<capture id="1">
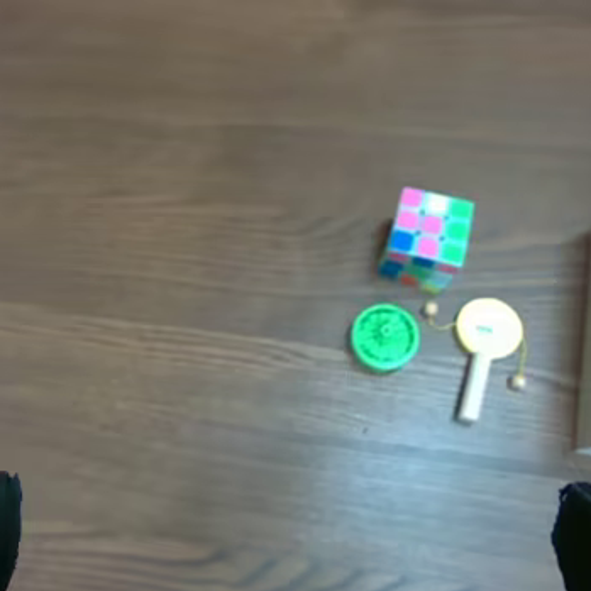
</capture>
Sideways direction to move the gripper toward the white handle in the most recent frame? right
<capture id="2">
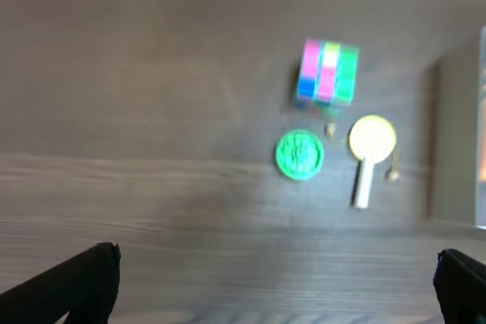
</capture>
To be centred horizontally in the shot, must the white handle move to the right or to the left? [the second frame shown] left
